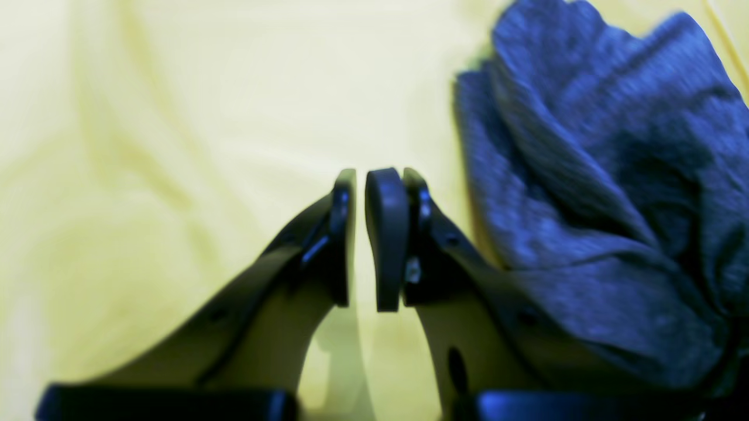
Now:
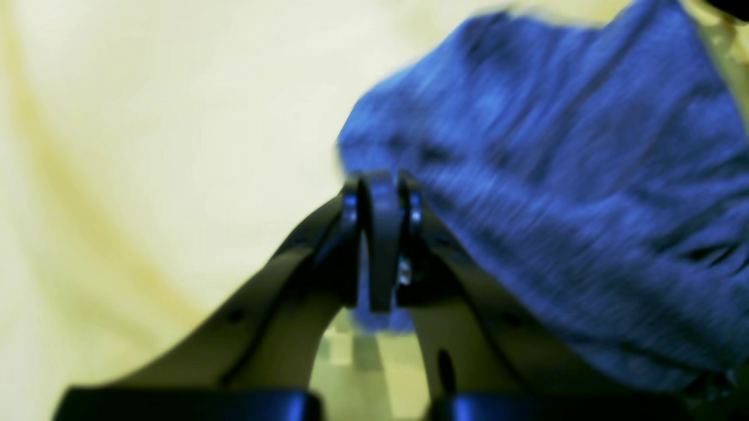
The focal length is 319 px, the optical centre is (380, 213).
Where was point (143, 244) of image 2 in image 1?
[166, 148]
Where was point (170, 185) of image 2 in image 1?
[207, 101]
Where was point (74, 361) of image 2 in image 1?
[58, 248]
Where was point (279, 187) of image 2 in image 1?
[309, 123]
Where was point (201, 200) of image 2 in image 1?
[232, 120]
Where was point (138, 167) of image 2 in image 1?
[181, 80]
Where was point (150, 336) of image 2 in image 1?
[147, 238]
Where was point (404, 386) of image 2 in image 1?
[394, 338]
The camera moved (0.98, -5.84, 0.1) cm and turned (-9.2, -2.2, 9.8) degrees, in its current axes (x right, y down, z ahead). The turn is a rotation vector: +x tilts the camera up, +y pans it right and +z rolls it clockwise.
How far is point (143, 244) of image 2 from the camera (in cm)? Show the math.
Match in image 1: (166, 148)
Lens distortion: small
Without the rotation = (166, 148) rotated by (9.2, 2.2, -9.8) degrees = (164, 133)
Shift in y = 133 - 244 = -111 px
Pixels from centre = 133 - 213 = -80 px
Depth = (focal length * move down - pixels from centre * move ahead) / shift = (319 * (-5.84) - (-80) * 0.1) / (-111) = (-1862.96 - (-8)) / (-111) = -1854.96 / (-111) = 16.7 cm
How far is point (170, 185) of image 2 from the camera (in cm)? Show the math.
Match in image 1: (207, 101)
Lens distortion: small
Without the rotation = (207, 101) rotated by (9.2, 2.2, -9.8) degrees = (190, 76)
Shift in y = 76 - 185 = -109 px
Pixels from centre = 76 - 213 = -137 px
Depth = (focal length * move down - pixels from centre * move ahead) / shift = (319 * (-5.84) - (-137) * 0.1) / (-109) = (-1862.96 - (-13.7)) / (-109) = -1849.26 / (-109) = 17.0 cm
